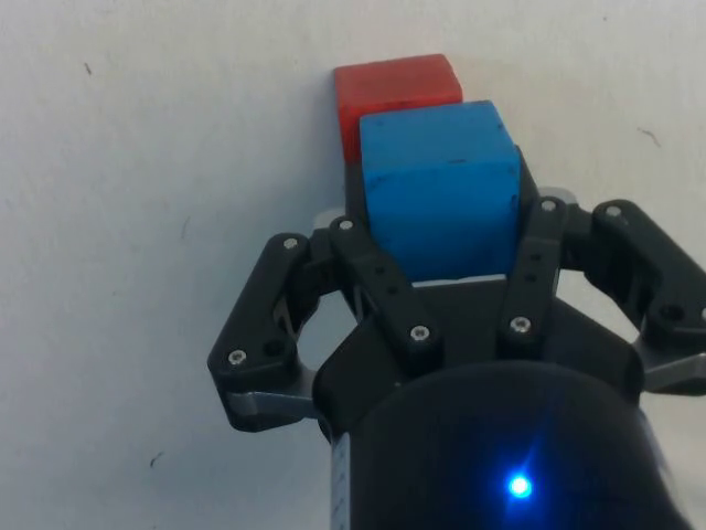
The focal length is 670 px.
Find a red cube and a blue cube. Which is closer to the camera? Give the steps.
Red cube: at (396, 87), depth ≈ 26.1 cm
Blue cube: at (440, 186), depth ≈ 19.3 cm
Depths: 19.3 < 26.1
Closer: blue cube
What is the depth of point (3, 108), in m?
0.30
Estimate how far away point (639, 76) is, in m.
0.30
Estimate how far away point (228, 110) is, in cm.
30.3
